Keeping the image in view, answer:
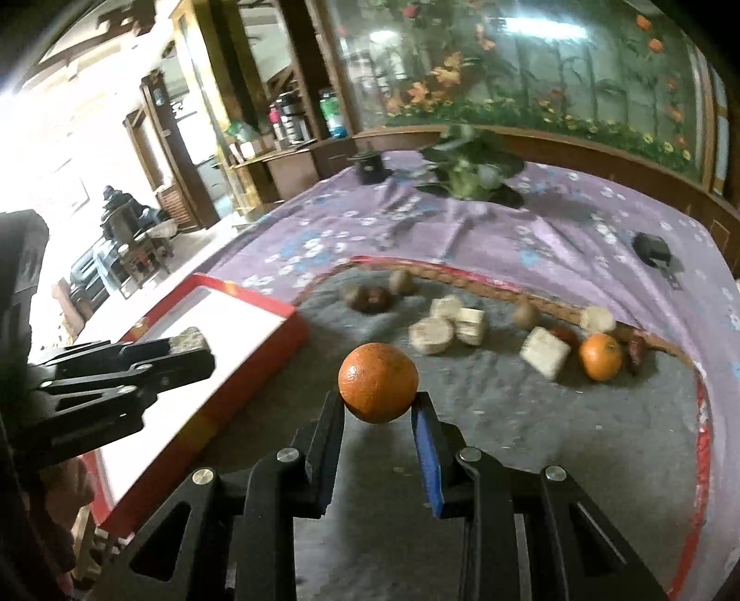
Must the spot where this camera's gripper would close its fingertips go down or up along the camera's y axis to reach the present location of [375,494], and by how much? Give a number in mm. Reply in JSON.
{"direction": "down", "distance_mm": 59}

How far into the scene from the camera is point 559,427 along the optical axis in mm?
145

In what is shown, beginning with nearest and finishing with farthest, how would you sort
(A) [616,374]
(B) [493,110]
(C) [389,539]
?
(C) [389,539]
(A) [616,374]
(B) [493,110]

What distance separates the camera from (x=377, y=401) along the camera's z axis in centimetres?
10.6

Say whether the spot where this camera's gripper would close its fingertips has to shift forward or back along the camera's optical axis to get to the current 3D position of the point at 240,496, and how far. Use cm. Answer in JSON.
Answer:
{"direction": "back", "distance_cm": 6.8}

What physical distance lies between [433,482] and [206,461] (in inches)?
7.25

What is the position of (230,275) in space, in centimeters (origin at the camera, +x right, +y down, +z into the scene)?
(-21.4, -7.9, 38.5)

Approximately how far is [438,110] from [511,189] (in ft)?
3.368

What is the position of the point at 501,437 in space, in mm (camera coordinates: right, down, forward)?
(78, 66, 153)

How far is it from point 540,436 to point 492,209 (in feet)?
0.959

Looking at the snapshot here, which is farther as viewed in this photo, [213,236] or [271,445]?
[213,236]

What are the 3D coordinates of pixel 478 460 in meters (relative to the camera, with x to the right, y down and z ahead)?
(0.030, 0.038, 0.072)

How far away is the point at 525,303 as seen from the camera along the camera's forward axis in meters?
0.195

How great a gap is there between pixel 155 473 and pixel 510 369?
26.6 centimetres

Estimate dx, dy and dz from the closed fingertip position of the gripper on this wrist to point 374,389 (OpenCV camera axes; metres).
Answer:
(-0.001, -0.014, -0.023)

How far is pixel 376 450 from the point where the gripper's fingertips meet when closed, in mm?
52

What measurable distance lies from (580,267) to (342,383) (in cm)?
27.0

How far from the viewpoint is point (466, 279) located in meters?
0.245

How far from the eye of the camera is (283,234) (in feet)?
1.433

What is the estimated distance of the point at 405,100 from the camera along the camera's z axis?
40.90 inches

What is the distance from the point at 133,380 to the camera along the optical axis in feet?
0.311

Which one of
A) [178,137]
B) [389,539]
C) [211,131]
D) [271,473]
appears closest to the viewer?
[271,473]

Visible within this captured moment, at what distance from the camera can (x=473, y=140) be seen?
295mm

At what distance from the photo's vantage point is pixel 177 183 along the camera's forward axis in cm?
272.2

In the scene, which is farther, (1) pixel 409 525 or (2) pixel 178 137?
(2) pixel 178 137

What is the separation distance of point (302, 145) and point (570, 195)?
4.944 feet
